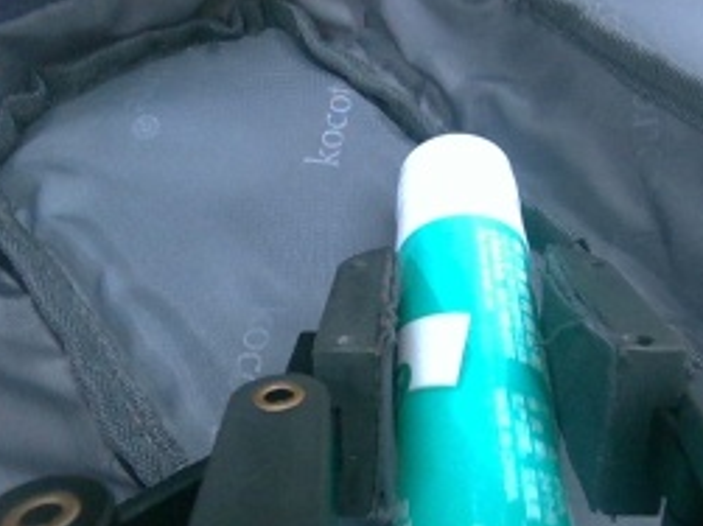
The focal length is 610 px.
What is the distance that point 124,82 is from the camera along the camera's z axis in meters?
0.16

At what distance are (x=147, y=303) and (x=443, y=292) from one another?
0.240 ft

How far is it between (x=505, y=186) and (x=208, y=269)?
0.225ft

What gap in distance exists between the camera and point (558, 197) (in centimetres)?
14.0

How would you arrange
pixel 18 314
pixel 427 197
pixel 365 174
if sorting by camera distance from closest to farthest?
pixel 427 197
pixel 18 314
pixel 365 174

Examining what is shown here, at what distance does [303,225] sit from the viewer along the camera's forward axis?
144 mm

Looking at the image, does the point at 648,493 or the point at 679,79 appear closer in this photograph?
the point at 648,493

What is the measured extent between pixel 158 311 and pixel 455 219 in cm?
7.0

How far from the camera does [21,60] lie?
0.15m

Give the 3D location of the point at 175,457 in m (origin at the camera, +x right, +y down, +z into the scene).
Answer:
(-0.032, 0.036, 0.117)

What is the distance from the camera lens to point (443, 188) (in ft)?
0.33

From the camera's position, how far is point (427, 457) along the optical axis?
7.3 cm

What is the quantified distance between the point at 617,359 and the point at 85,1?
0.465ft

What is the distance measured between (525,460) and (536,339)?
0.02m

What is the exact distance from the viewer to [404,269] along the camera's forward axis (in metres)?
0.10

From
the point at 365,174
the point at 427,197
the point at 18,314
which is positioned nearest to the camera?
the point at 427,197

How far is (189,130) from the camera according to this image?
0.515ft

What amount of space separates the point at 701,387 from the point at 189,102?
0.452ft

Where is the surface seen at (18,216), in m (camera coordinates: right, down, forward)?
(-0.073, -0.010, 0.143)

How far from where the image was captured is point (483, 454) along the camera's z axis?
7.1 cm

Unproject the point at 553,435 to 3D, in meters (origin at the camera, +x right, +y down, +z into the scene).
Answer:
(0.026, 0.022, 0.076)

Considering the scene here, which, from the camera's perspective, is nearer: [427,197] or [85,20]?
[427,197]
